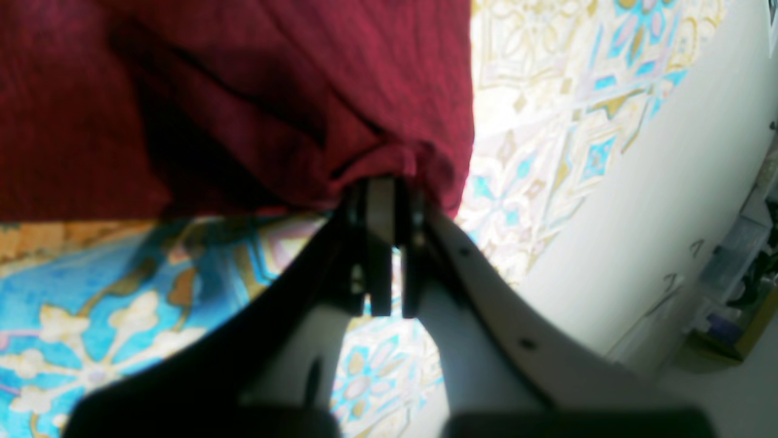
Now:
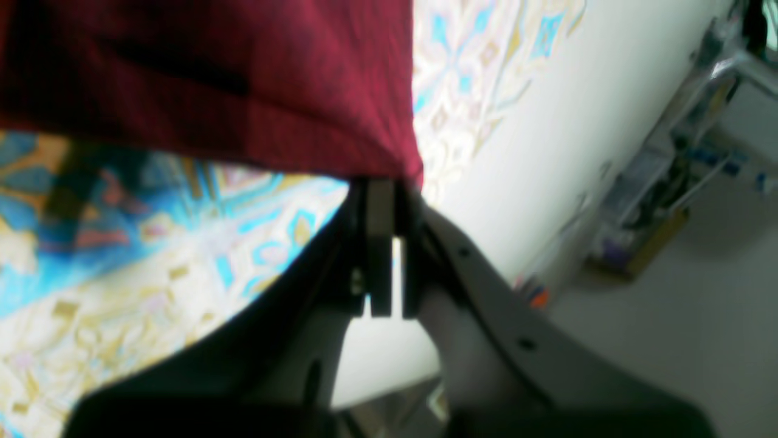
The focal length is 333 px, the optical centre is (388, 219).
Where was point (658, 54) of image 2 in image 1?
[743, 131]
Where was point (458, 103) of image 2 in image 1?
[506, 234]
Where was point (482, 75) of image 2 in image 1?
[530, 206]
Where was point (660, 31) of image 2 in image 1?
[741, 112]
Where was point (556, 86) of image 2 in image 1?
[616, 192]
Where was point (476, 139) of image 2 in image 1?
[530, 256]
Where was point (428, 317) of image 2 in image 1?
on the gripper
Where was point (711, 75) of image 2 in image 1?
out of view
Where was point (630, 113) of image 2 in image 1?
[718, 189]
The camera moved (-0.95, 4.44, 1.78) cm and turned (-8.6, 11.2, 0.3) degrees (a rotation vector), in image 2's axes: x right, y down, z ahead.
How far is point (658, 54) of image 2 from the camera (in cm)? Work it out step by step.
Same point in image 1: (743, 131)
Lens distortion: small
With the camera's turn undone = (743, 131) rotated by (8.6, -11.2, -0.3) degrees = (638, 93)
Parallax in y = 93 − 54 = 39 px
Pixels from centre = 93 − 219 = -126 px
Depth = (focal length × move down − pixels from centre × move ahead) ÷ parallax = (333 × 4.44 − (-126) × 1.78) ÷ 39 = (1478.52 − (-224.28)) ÷ 39 = 1702.8 ÷ 39 = 43.7 cm
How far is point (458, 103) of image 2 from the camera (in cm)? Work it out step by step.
Same point in image 1: (506, 234)
Lens distortion: small
With the camera's turn undone = (506, 234) rotated by (8.6, -11.2, -0.3) degrees = (437, 184)
Parallax in y = 184 − 103 = 81 px
Pixels from centre = 184 − 219 = -35 px
Depth = (focal length × move down − pixels from centre × move ahead) ÷ parallax = (333 × 4.44 − (-35) × 1.78) ÷ 81 = (1478.52 − (-62.3)) ÷ 81 = 1540.82 ÷ 81 = 19.0 cm
